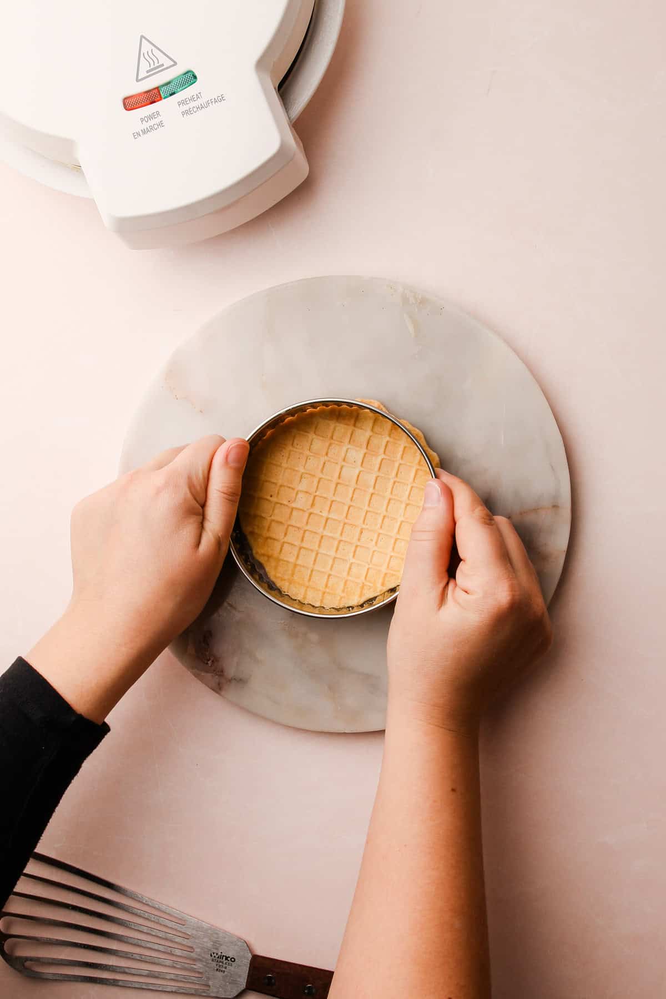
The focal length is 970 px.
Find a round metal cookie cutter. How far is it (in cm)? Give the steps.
Location: (246, 549)
Edges: (289, 609), (333, 399)
Size in the image = sqrt((333 - 289)^2 + (609 - 399)^2) = 215 px
Real size: about 10.3 cm
Depth = focal length * real size / size in the image = 970 * 10.3 / 215 = 46.5 cm
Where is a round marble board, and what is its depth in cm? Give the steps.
Location: (413, 389)
Edges: (258, 714), (417, 294)
Size in the image = sqrt((417 - 258)^2 + (714 - 294)^2) = 449 px
Real size: about 22.9 cm
Depth = focal length * real size / size in the image = 970 * 22.9 / 449 = 49.5 cm
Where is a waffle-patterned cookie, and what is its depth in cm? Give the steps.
Location: (333, 505)
Edges: (313, 605), (352, 409)
Size in the image = sqrt((352 - 313)^2 + (605 - 409)^2) = 200 px
Real size: about 9.8 cm
Depth = focal length * real size / size in the image = 970 * 9.8 / 200 = 47.5 cm
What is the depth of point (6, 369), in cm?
54.5
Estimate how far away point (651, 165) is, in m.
0.492
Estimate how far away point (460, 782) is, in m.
0.450
